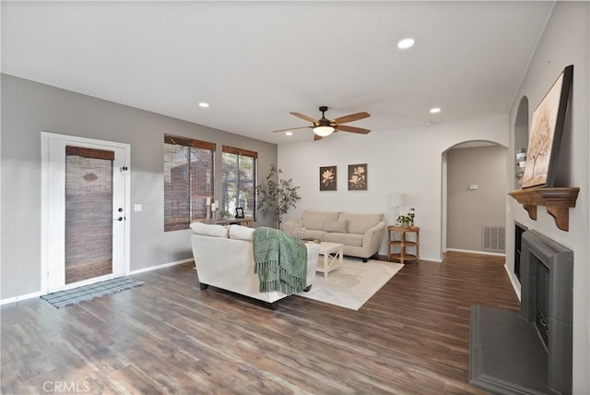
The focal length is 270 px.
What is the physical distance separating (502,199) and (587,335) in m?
5.87

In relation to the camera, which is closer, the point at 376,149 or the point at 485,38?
the point at 485,38

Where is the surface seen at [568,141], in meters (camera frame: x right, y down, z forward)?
(1.87, -0.38, 1.85)

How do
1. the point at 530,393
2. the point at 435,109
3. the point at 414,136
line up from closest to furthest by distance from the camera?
the point at 530,393
the point at 435,109
the point at 414,136

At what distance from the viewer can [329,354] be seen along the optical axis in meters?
2.29

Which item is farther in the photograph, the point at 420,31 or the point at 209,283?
the point at 209,283

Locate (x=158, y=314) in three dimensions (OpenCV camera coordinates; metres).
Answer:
(-1.55, 1.32, 3.06)

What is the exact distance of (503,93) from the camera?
155 inches

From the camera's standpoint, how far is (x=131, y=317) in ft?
9.75

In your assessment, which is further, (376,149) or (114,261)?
(376,149)

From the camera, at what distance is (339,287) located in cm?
391

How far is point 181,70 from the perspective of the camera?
3.29 metres

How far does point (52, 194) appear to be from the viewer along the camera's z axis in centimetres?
371

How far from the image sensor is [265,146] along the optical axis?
7562mm

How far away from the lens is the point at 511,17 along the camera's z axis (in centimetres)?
228

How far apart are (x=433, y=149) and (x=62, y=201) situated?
6.53 meters

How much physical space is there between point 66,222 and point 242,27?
3.65 meters

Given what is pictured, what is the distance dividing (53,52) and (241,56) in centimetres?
197

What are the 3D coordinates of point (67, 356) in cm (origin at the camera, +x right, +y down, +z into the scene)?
(-190, 133, 227)

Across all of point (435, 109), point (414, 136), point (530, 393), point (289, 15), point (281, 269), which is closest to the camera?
point (530, 393)

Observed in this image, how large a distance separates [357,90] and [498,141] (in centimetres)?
314

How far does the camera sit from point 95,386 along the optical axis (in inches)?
75.3

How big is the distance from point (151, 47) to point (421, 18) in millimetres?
2583
